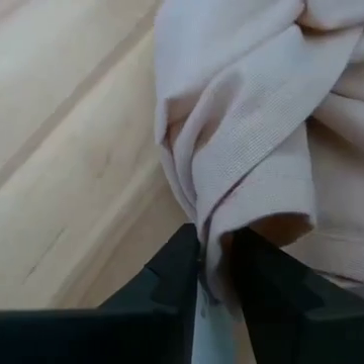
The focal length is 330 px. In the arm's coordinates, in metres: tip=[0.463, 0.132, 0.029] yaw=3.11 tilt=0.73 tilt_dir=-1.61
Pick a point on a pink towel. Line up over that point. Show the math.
Pink towel: pixel (346, 152)
Where the gripper would land: (216, 238)
Offset right in the image ≈ 0.056 m
Offset up in the image ≈ 0.039 m
Image right, in the arm's axes = (cos(yaw), sin(yaw)) = (cos(3.11), sin(3.11)) = (-1.000, 0.032)
Image up, in the arm's axes = (-sin(yaw), cos(yaw)) = (-0.032, -1.000)
Move = offset right × image right + offset up × image up = 0.056 × (-1.000, 0.032) + 0.039 × (-0.032, -1.000) = (-0.057, -0.037) m
Goal = tip + move = (0.463, 0.132) + (-0.057, -0.037) = (0.406, 0.095) m
Distance to move = √((-0.057)² + (-0.037)²) = 0.068 m
Already lined up (within 0.02 m)? 0.068 ≥ 0.02, so no
